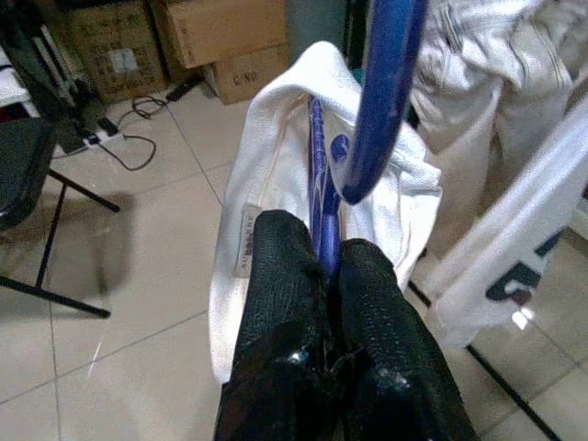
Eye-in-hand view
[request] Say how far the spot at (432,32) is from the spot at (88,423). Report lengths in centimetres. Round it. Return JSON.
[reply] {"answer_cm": 99}
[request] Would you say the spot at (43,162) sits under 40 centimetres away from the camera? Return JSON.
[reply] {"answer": false}
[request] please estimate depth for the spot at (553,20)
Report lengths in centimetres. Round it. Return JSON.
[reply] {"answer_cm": 33}
